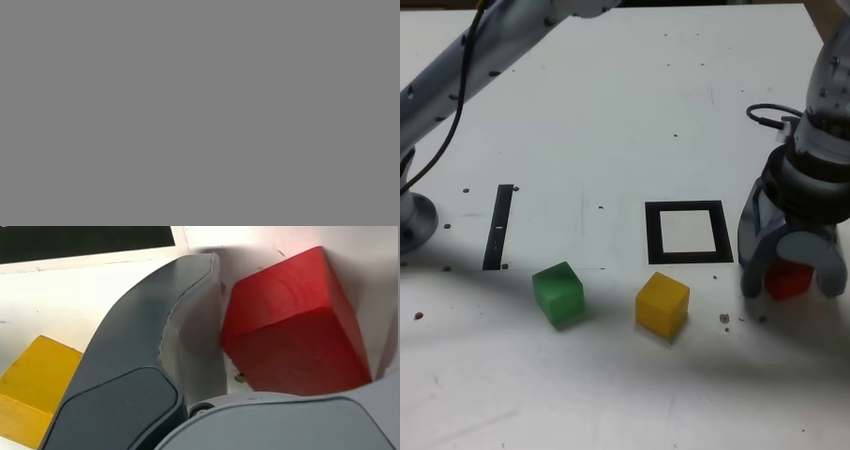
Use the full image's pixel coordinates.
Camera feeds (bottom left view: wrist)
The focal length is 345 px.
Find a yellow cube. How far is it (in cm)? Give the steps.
Pixel: (28, 390)
Edges: (5, 438), (52, 339)
Span in the image = √((52 − 5)² + (438 − 339)²) = 110 px
Actual span ≈ 5.5 cm
Distance from the camera = focal length × actual span / span in the image = 345 × 5.5 / 110 = 17.2 cm
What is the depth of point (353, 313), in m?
0.14
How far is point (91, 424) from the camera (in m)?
0.07
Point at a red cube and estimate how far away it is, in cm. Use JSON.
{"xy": [297, 324], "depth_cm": 11.2}
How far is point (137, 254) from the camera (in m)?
0.15
